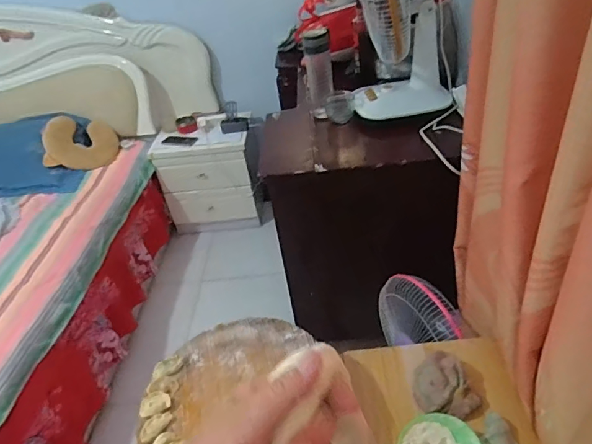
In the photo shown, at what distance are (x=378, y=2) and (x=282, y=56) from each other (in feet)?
2.740

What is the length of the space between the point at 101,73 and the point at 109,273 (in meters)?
1.081

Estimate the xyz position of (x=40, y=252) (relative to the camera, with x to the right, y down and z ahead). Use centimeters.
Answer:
(-86.7, 10.3, 156.8)

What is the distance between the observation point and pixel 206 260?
2092 millimetres

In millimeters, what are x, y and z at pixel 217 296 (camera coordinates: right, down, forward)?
(-338, 320, 1944)

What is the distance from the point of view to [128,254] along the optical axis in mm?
1862

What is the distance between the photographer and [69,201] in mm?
1812

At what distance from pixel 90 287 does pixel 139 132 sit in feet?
3.062

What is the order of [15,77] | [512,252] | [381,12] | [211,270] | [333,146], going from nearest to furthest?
[512,252]
[381,12]
[333,146]
[211,270]
[15,77]

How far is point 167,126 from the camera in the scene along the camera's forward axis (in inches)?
86.86

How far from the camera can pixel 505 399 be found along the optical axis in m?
0.880

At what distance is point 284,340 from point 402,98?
78.4cm

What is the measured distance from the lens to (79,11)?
2.153 metres

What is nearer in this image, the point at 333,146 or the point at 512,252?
the point at 512,252

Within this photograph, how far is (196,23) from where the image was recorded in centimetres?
217.3

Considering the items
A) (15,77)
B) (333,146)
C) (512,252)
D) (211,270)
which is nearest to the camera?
(512,252)

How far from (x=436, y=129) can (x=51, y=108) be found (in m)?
1.985

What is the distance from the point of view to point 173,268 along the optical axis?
2075 mm

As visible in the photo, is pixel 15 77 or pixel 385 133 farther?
pixel 15 77

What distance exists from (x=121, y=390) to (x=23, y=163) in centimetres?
108.9

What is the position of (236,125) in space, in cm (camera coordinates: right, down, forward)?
(-28.9, -47.2, 219.8)

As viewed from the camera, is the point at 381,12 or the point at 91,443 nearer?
the point at 381,12

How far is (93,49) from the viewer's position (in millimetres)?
2207
